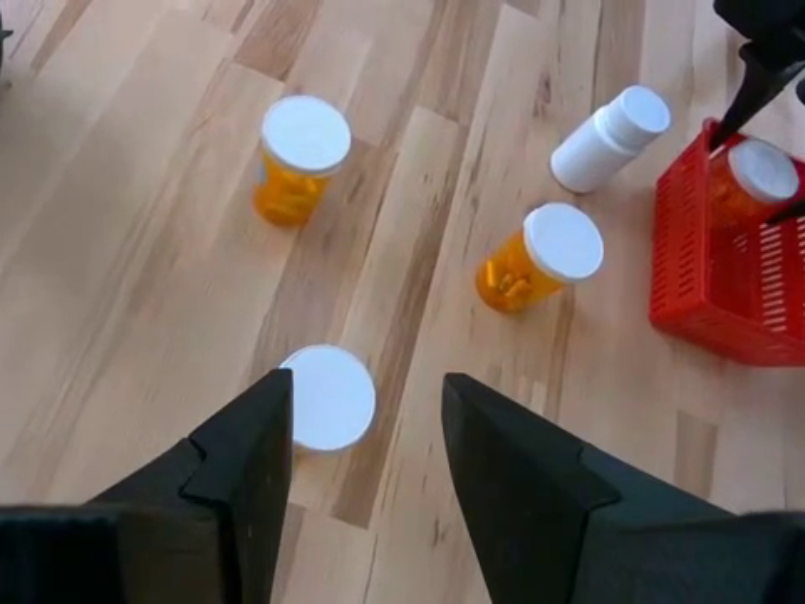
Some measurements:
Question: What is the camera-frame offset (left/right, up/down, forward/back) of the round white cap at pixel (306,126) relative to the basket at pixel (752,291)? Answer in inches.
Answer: left by 12.9, up by 3.1 and back by 5.0

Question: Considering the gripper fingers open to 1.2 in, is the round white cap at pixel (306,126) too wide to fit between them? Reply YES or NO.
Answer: YES

